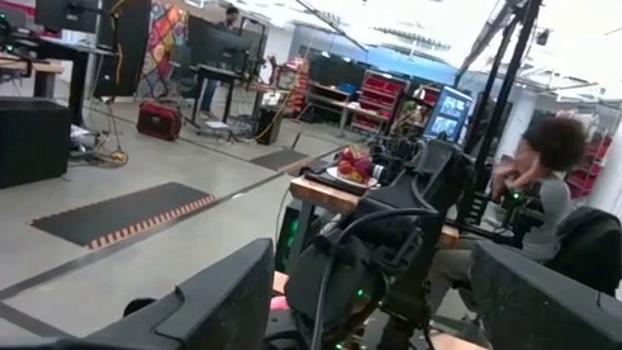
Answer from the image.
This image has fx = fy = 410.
Is the point at (425, 75) less than 3 meters away from where the picture was taken?
A. Yes
B. No
Answer: B
Tell me the distance from the camera to the point at (156, 127).
A. 11.2 meters
B. 5.3 meters
Answer: B
What is the range offset of the point at (356, 74) behind the point at (105, 313)?
A. 3.4 meters
B. 6.7 meters
C. 1.7 meters
D. 13.5 meters
Answer: A
Give me the direct distance from the point at (425, 75) to the point at (533, 311).
A. 3.2 meters
B. 1.9 meters
C. 9.4 meters
D. 5.5 meters
Answer: D
How far off is the point at (466, 70) from whoever took this picture?
A. 5.0 meters
B. 2.6 meters
C. 1.4 meters
Answer: A
How far away from the viewer does the point at (29, 124) sit?
A. 2.0 meters
B. 3.1 meters
C. 0.8 meters
D. 1.3 meters
Answer: B
The point at (466, 70) to the point at (29, 124), how far?
A. 4.5 meters
B. 2.6 meters
Answer: A
Estimate the distance that separates the point at (156, 127) and the point at (356, 74).
A. 0.8 meters
B. 2.6 meters
C. 1.8 meters
D. 1.2 meters
Answer: B
